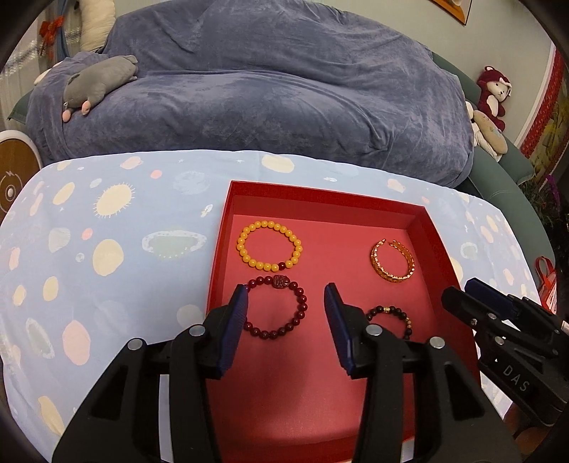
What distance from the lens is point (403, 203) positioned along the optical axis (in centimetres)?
23.7

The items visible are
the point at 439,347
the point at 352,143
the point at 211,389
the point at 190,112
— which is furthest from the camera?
the point at 352,143

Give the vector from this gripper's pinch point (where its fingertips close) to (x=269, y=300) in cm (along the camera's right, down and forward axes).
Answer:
(-1.3, 2.8, 6.0)

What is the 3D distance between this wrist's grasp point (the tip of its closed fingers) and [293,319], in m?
0.064

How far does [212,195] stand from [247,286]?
0.425 feet

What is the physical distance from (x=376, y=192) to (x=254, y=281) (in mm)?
239

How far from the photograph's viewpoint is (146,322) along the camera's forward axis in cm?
15.5

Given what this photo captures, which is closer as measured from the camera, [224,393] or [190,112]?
[224,393]

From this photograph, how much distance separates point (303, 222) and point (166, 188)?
183 mm

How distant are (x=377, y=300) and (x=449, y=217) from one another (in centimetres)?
26.3

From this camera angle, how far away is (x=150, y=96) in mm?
569

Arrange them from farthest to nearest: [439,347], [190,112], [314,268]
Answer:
[190,112], [314,268], [439,347]

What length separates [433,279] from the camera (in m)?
0.213

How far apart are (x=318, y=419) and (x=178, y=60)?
1.345 meters

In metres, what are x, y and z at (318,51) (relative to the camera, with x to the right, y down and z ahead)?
(0.161, -0.870, 0.789)

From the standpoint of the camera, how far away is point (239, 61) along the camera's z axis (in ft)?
2.576

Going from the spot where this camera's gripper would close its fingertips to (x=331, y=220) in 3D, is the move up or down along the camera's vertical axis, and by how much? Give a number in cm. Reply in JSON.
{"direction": "up", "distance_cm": 4.8}

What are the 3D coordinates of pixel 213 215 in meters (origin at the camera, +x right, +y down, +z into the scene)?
(-0.082, -0.019, 0.242)

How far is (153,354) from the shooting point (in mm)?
65

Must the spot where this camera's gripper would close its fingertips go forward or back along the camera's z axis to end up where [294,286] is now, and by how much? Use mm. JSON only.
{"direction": "forward", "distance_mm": 68}

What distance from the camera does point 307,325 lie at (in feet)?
0.594

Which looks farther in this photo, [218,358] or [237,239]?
[237,239]

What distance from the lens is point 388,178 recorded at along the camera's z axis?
0.354 meters

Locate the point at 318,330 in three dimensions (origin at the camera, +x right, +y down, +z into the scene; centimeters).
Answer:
(3.0, 8.8, 18.0)

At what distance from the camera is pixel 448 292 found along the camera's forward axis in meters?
0.121

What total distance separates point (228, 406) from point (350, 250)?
0.199 m

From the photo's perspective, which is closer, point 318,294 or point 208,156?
point 318,294
